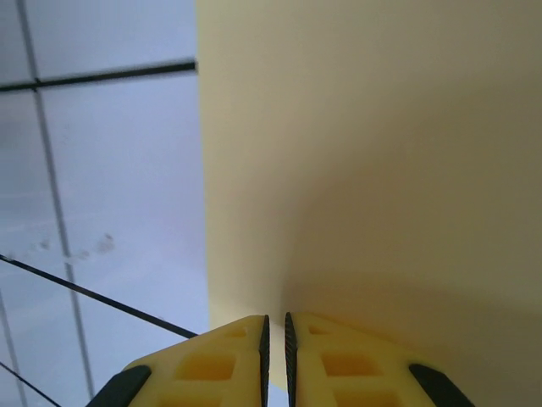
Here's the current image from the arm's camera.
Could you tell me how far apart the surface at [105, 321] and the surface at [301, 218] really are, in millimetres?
128 millimetres
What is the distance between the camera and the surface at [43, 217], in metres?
0.174 metres
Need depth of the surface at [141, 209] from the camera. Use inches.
5.2 inches
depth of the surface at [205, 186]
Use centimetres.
11.2 centimetres
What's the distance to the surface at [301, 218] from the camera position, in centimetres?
9.7 centimetres
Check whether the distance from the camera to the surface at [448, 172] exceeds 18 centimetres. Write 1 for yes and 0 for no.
0
